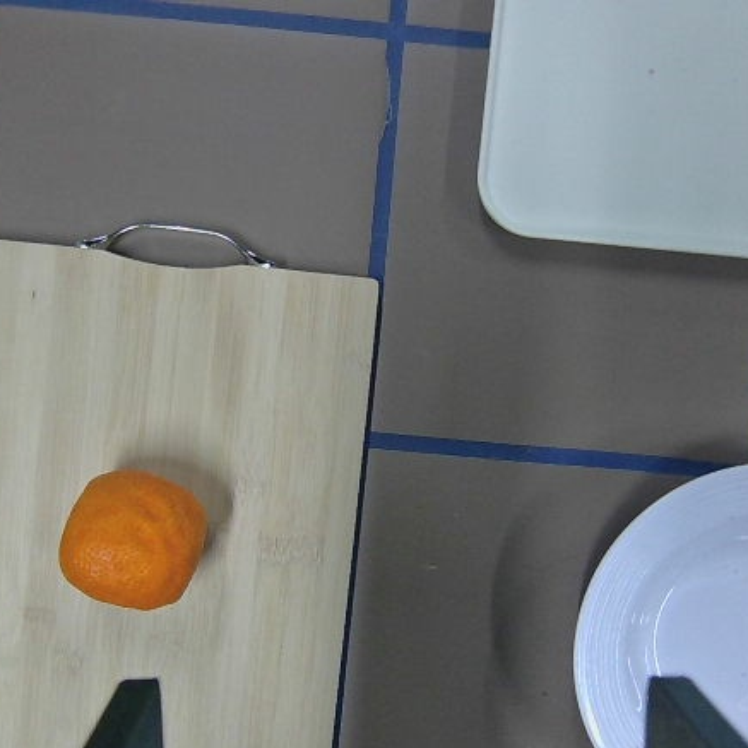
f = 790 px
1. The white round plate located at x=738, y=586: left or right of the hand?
right
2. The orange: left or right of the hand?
left
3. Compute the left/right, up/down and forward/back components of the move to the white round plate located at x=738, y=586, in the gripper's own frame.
right: 230 mm, down: 83 mm, forward: 315 mm
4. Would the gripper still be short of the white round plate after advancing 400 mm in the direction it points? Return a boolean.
false
